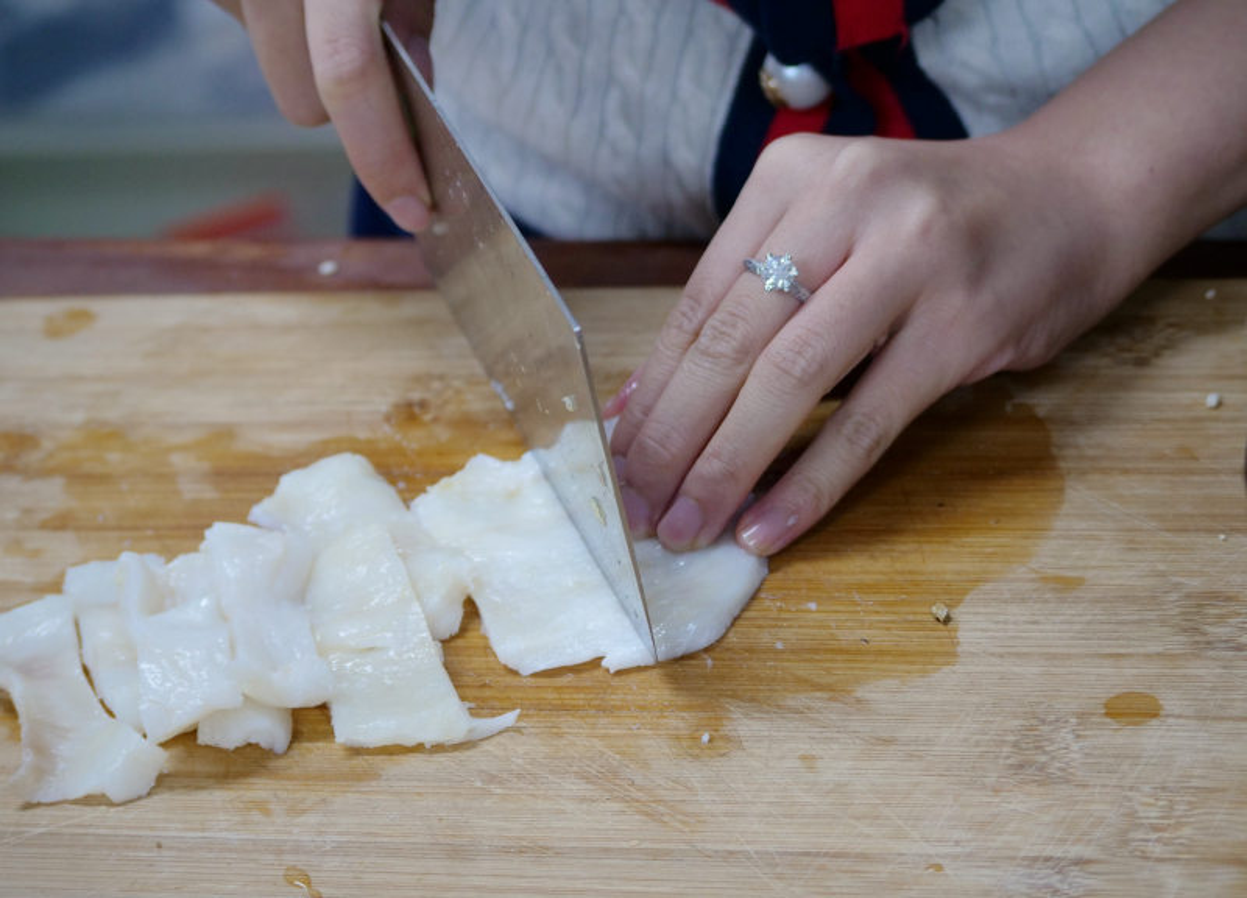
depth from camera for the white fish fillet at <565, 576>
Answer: 48.6 cm
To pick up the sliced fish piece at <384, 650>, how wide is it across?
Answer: 2.8 cm
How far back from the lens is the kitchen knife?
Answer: 48.4 cm
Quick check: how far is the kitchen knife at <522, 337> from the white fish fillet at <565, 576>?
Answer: 6.8 cm
